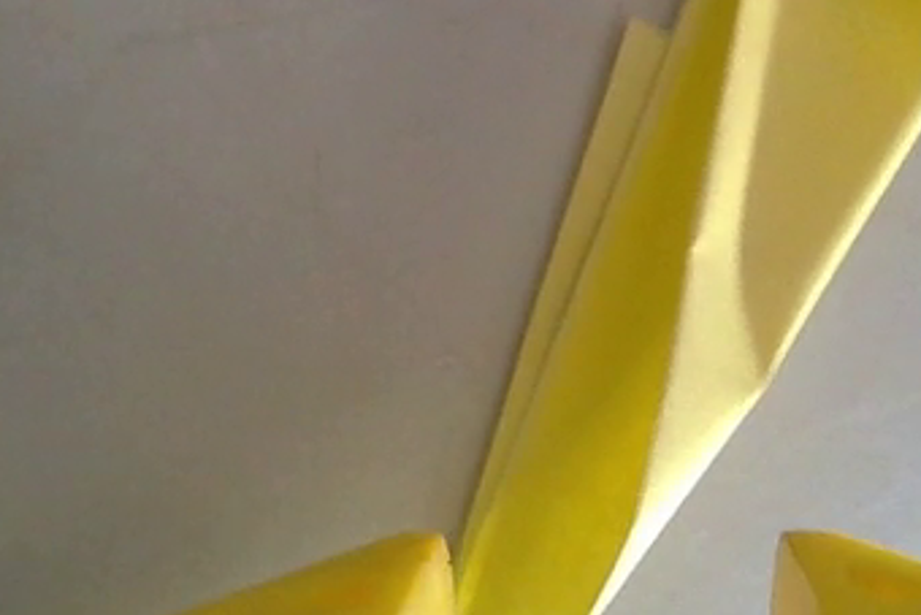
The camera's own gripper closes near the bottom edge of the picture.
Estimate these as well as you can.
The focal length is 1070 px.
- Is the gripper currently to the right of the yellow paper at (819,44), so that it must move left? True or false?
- False.
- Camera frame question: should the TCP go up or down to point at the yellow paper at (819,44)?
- Up.
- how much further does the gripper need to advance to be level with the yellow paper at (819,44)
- 0.074m.
